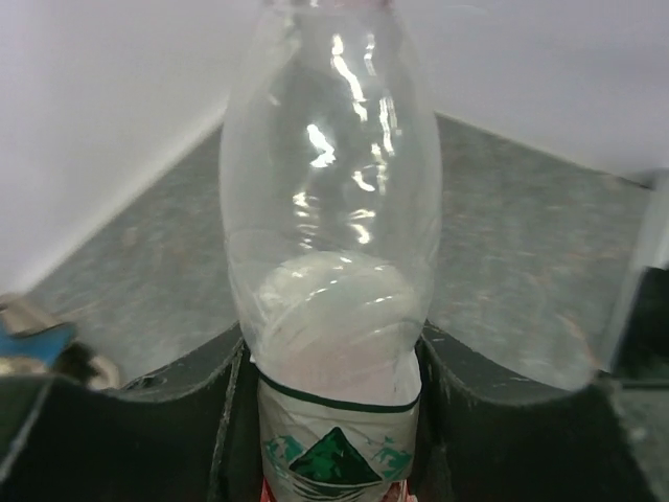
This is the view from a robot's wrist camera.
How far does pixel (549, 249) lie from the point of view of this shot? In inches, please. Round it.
~23 in
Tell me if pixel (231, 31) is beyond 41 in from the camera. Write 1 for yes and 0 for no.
0
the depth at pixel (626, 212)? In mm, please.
~605 mm
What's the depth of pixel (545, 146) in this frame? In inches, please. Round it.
~27 in
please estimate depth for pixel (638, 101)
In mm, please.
~597 mm
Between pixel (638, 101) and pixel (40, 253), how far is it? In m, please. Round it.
~0.92 m
